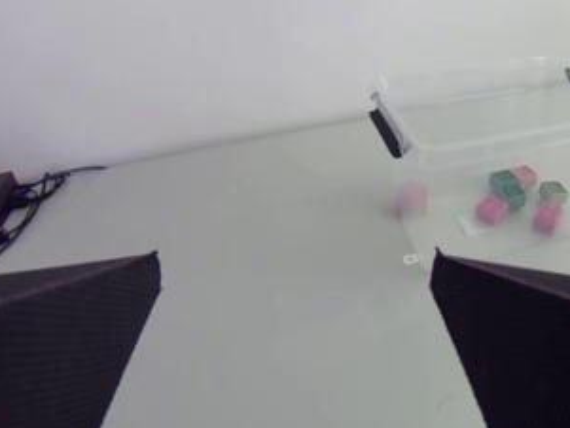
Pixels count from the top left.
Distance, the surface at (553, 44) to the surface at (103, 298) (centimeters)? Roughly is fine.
Estimated: 98 centimeters.
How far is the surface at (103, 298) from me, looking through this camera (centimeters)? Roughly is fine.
It's roughly 8 centimeters from the lens.
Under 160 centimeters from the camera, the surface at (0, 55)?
Yes.
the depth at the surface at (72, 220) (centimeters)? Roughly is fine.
Looks like 67 centimeters.
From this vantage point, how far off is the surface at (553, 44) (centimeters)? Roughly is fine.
74 centimeters, roughly.
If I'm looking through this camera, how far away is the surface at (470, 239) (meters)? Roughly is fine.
The surface at (470, 239) sits about 0.47 meters away.
